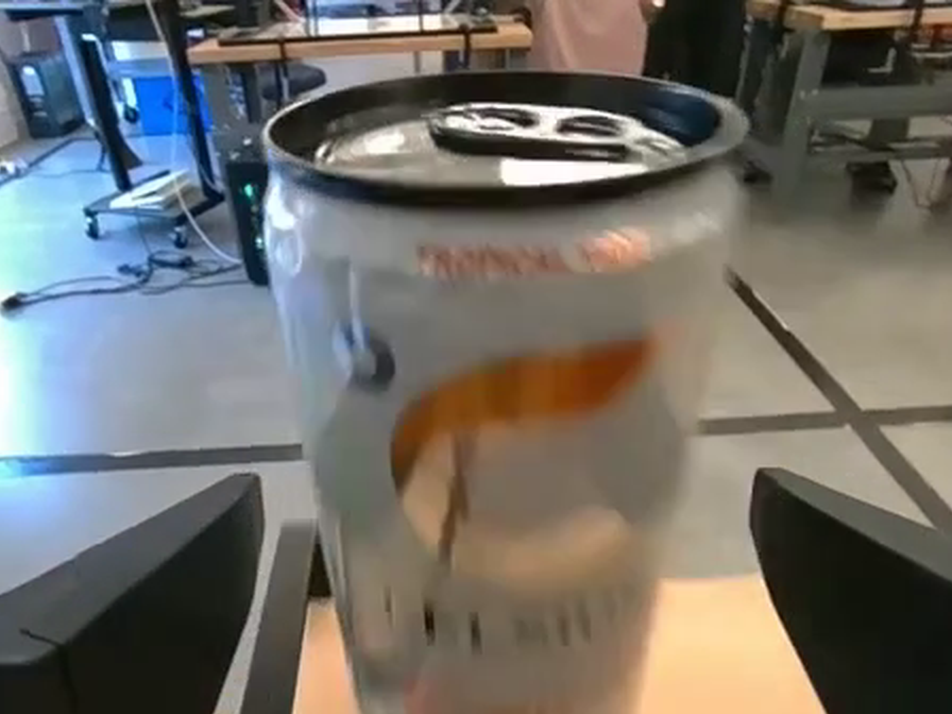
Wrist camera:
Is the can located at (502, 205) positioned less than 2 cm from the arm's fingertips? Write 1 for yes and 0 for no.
0
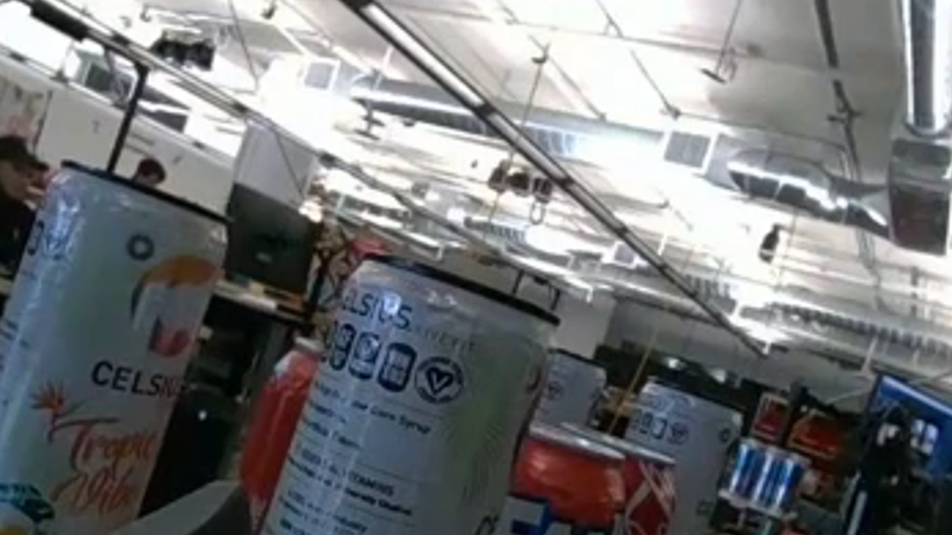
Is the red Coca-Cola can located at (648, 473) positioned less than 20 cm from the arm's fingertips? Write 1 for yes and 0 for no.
0
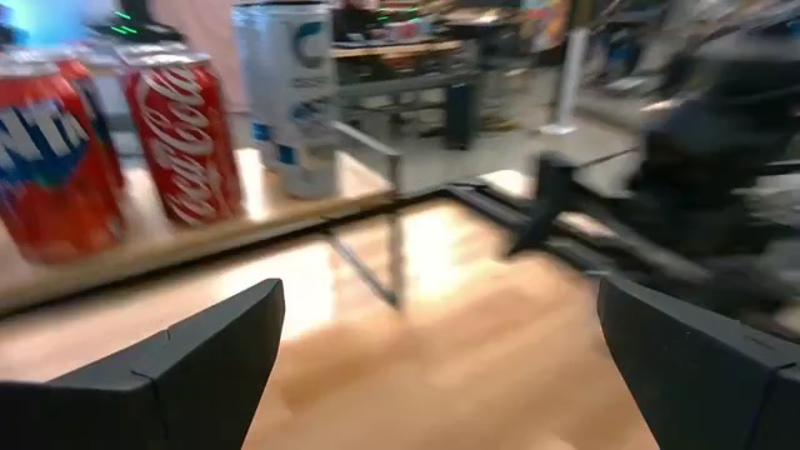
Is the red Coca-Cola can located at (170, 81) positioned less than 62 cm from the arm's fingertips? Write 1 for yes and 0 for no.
1
